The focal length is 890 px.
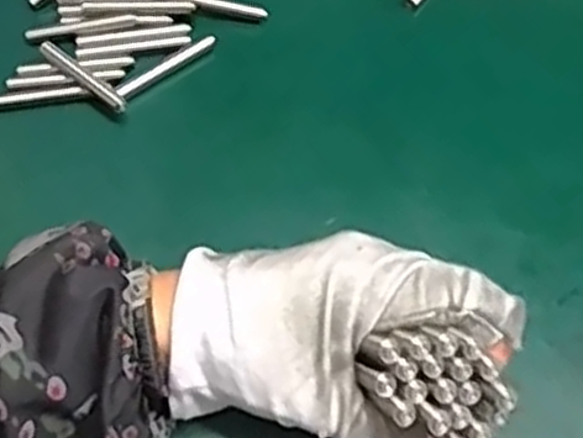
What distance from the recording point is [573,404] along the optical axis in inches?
13.95

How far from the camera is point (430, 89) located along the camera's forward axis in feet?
1.414

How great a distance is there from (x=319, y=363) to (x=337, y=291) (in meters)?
0.025

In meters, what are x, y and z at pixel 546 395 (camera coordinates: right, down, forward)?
(0.096, 0.066, 0.356)

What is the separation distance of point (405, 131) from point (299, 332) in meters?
0.144

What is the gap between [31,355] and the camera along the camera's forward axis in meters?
0.302

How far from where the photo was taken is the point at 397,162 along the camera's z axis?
16.13 inches

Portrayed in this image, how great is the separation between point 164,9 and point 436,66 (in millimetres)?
141

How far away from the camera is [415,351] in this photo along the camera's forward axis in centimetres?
29.6

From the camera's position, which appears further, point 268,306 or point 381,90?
point 381,90

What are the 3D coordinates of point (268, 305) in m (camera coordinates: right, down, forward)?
(-0.008, 0.029, 0.312)

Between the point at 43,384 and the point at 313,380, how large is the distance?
0.090 metres

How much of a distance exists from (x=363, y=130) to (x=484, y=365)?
0.153 metres

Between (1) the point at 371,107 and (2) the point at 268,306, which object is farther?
(1) the point at 371,107

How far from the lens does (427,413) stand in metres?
0.296

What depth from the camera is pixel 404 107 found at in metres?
0.425

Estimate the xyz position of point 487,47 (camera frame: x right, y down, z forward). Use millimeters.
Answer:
(97, -86, 444)

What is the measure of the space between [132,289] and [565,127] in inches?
8.62

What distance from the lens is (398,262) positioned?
1.015ft

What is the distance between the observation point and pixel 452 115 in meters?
0.423
